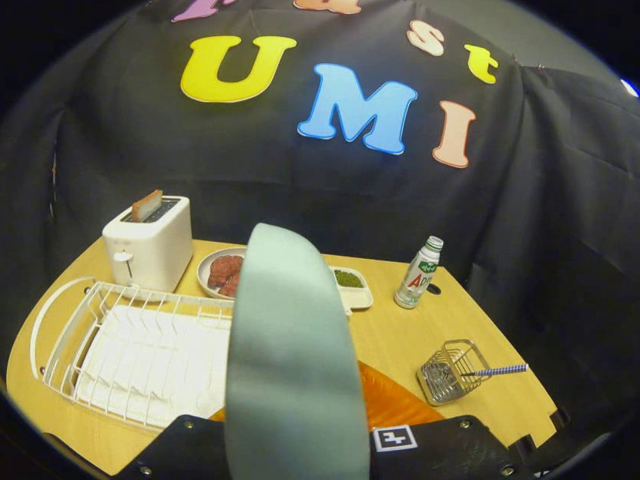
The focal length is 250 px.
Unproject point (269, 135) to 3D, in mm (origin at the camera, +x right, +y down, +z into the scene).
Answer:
(-147, -348, 660)

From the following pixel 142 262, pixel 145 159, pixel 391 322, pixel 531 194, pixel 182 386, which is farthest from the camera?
pixel 531 194

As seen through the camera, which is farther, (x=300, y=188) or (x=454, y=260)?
(x=454, y=260)

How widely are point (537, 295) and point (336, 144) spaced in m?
0.945

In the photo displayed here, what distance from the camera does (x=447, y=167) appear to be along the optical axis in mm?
820

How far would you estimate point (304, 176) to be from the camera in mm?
736

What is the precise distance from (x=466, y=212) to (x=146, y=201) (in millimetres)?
1048

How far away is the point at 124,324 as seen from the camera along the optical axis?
1.005 feet

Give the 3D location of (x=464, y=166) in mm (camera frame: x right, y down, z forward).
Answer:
(548, -345, 826)

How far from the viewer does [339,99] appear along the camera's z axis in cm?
65.9

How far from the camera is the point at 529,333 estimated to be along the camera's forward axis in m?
0.642

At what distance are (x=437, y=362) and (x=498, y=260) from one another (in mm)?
784

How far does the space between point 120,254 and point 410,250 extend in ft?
2.966

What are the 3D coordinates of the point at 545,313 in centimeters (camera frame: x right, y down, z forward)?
(82.5, 27.8, 60.3)

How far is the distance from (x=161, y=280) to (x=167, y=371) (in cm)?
18.2

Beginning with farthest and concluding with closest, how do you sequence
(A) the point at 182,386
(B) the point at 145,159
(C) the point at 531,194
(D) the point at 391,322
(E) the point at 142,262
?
1. (C) the point at 531,194
2. (B) the point at 145,159
3. (D) the point at 391,322
4. (E) the point at 142,262
5. (A) the point at 182,386

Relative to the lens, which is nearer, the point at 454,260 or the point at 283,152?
the point at 283,152

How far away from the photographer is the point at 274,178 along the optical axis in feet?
2.353

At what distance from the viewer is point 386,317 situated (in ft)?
1.640

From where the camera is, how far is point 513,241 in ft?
2.636

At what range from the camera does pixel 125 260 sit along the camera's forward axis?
1.006 feet

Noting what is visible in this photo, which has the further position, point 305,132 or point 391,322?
point 305,132

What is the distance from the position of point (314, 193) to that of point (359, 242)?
0.830 feet
